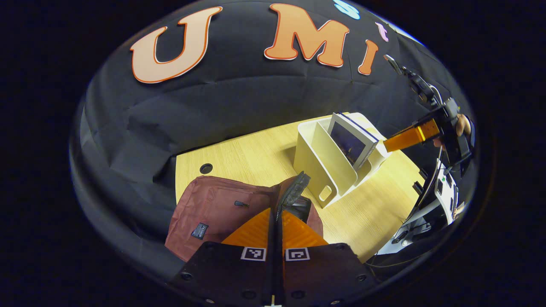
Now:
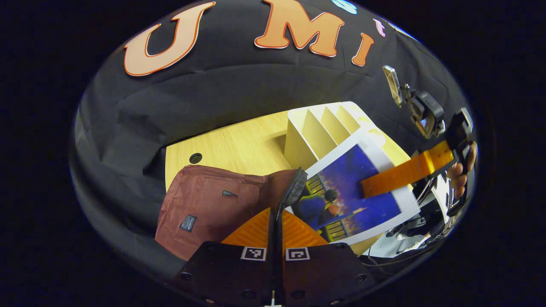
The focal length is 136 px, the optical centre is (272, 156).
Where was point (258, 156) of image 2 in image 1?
[268, 168]
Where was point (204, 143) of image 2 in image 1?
[215, 154]
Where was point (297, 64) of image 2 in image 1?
[305, 75]
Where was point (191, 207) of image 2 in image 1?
[203, 216]
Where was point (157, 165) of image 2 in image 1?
[167, 173]
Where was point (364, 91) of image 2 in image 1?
[370, 100]
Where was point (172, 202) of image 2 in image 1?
[184, 211]
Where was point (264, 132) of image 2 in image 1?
[274, 144]
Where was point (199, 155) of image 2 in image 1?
[210, 165]
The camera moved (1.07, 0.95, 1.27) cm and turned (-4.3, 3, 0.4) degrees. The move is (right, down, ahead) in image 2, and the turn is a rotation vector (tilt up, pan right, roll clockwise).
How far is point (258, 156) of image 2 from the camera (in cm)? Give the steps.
Match in image 1: (268, 168)
Lens distortion: small
Without the rotation = (268, 168) rotated by (4.3, -3, -0.4) degrees = (261, 158)
Disparity in x = 261 - 258 = 3 px, too small to triangulate
Depth by eye ~ 52.0 cm
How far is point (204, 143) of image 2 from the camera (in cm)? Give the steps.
Match in image 1: (215, 154)
Lens distortion: too large to triangulate
Depth by eye ~ 54.9 cm
